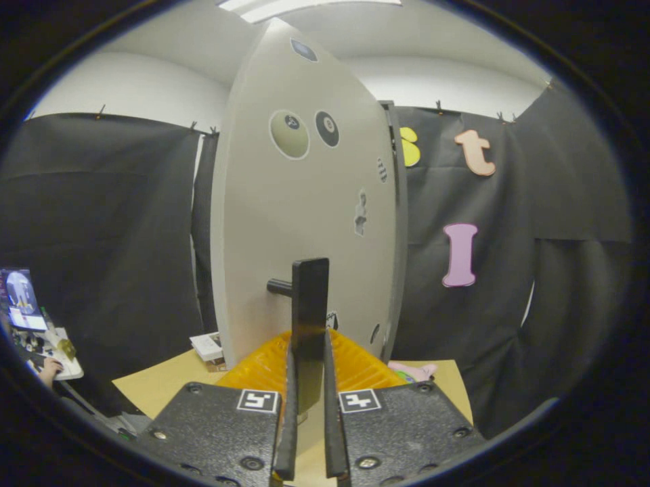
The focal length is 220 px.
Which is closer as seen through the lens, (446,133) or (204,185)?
(446,133)

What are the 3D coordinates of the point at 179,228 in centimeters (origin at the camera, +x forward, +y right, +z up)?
(96.2, -76.5, 9.1)

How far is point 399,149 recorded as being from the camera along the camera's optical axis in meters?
0.39

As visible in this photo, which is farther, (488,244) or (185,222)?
(185,222)

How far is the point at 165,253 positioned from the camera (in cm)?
89.5

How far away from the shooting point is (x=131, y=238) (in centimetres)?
73.1

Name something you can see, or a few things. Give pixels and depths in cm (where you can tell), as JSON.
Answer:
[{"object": "laptop", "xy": [19, 297]}, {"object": "pink shoe", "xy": [414, 370], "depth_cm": 57.7}, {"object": "shoe cabinet door", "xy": [300, 216]}, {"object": "small white box", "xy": [208, 346], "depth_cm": 65.6}, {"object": "tan tabletop", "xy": [165, 382], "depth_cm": 45.6}]

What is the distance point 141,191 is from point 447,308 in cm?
158.5

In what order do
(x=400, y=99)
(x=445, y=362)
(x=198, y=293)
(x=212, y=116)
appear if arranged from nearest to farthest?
(x=445, y=362), (x=400, y=99), (x=198, y=293), (x=212, y=116)

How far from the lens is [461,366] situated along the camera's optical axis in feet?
2.53

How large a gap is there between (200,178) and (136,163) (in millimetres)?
411

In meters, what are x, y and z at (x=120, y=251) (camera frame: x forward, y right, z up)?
(0.682, -0.957, -0.039)

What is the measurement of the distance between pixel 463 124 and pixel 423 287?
0.92 m

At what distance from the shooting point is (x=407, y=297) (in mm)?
881

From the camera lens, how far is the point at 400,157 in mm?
391

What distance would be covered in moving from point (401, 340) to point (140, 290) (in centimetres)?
131.2

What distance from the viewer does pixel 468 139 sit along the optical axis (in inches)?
28.80

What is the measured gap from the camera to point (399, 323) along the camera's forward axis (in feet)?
2.94
